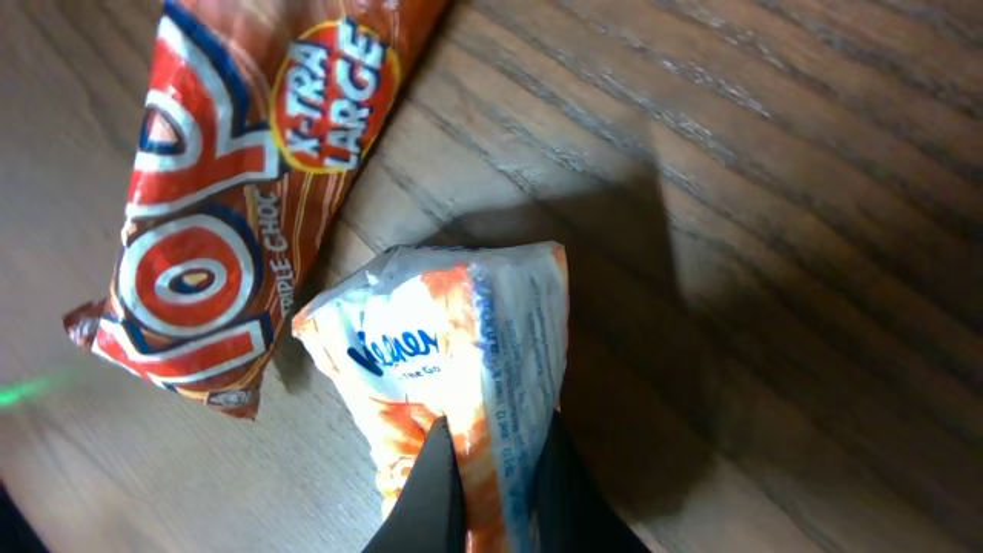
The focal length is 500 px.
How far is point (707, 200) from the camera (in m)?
0.08
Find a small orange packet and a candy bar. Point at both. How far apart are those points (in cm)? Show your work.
Small orange packet: at (446, 361), depth ≈ 7.6 cm
Candy bar: at (231, 200), depth ≈ 9.2 cm
Gap across the image ≈ 4.9 cm
Depth gap = 9.2 − 7.6 = 1.6 cm
Straight-line distance = √(gap across the image² + depth gap²) = √(4.9² + 1.6²) = 5.2 cm
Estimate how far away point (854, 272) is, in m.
0.07
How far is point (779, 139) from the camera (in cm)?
6.9
